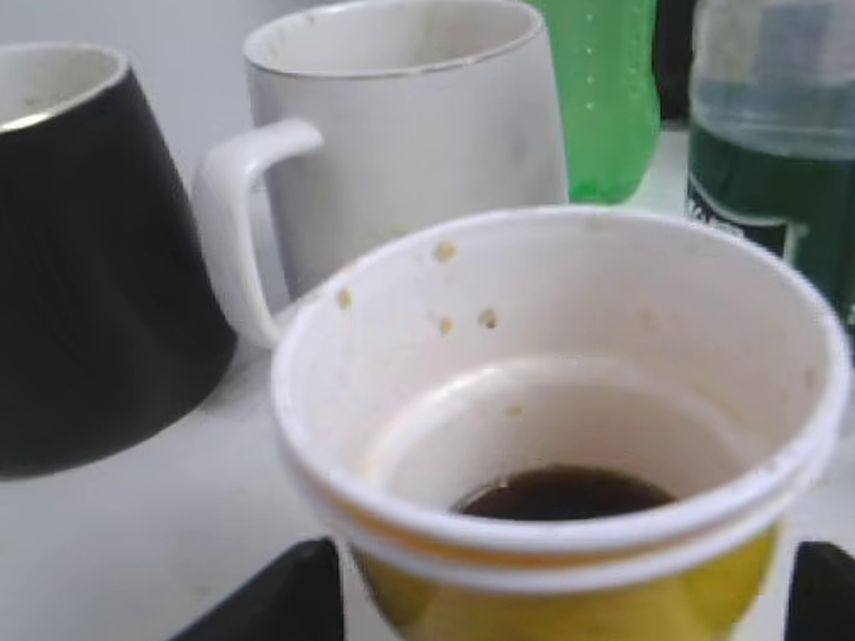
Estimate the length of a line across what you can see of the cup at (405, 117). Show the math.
Actual size ≈ 10.0 cm
Edges: (198, 219), (549, 47)
Size in pixels = √((549 − 198)² + (219 − 47)²) = 391 px
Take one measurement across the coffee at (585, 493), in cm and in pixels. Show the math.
Actual size ≈ 3.3 cm
Edges: (473, 493), (666, 493)
Size in pixels = 666 − 473 = 193 px
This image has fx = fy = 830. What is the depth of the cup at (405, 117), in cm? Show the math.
Depth = focal length × actual size ÷ size in pixels = 830 × 10.0 ÷ 391 = 21.2 cm
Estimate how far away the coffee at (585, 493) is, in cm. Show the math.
Depth = focal length × actual size ÷ size in pixels = 830 × 3.3 ÷ 193 = 14.2 cm
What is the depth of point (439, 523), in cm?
8.5
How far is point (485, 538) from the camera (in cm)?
8.3
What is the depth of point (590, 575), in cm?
8.5
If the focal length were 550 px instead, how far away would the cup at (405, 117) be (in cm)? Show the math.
Depth = focal length × actual size ÷ size in pixels = 550 × 10.0 ÷ 391 = 14.1 cm
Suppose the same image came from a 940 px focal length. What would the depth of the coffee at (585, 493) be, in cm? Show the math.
Depth = focal length × actual size ÷ size in pixels = 940 × 3.3 ÷ 193 = 16.1 cm
